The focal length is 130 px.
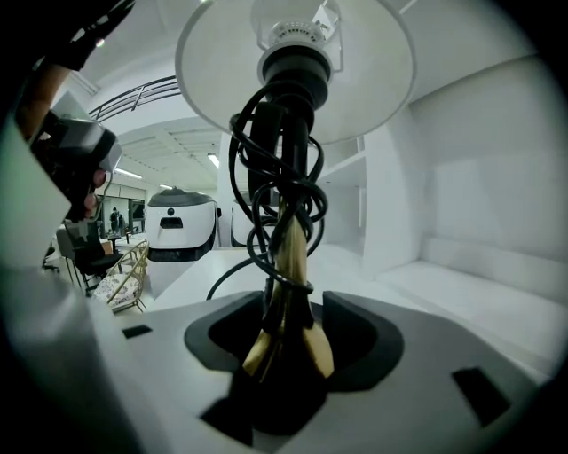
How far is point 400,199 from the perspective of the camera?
0.224 metres

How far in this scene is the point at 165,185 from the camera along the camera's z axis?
4.125 meters

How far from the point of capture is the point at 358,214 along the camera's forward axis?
51.3 centimetres

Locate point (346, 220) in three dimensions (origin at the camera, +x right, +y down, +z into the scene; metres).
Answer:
(0.235, -0.018, 0.498)

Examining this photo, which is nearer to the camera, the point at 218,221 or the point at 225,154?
the point at 218,221

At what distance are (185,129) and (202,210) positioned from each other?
2.379m

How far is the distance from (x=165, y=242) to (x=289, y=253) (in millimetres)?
1046

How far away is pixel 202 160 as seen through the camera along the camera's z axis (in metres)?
3.079

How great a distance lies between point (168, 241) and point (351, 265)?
105.4 centimetres

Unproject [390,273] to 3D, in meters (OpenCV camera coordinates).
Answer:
(0.210, 0.099, 0.223)

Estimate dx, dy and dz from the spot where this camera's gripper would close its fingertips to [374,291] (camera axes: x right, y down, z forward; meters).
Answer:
(0.154, 0.059, 0.082)

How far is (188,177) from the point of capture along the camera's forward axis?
156.73 inches

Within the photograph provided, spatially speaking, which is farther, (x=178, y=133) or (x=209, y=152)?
(x=209, y=152)

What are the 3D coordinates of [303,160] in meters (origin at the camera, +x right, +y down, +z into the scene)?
(0.012, -0.047, 0.090)

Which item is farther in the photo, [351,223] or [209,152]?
[209,152]

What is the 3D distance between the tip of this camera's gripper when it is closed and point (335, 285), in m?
0.162

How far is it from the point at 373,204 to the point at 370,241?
0.219 feet

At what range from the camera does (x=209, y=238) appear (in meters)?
0.929

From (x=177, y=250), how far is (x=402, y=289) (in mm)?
1116

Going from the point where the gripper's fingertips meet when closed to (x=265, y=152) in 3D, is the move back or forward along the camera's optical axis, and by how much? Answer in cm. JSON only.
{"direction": "back", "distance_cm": 2.7}

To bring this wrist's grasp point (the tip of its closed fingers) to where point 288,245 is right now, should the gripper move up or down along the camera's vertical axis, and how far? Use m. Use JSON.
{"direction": "up", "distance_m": 0.039}

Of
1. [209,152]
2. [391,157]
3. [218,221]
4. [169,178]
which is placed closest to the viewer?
[391,157]

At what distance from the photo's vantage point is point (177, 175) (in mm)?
3678

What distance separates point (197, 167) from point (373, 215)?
4584 millimetres

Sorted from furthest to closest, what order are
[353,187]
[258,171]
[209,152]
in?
[209,152] > [353,187] > [258,171]

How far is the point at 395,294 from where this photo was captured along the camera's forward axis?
0.167m

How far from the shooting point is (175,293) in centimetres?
16.8
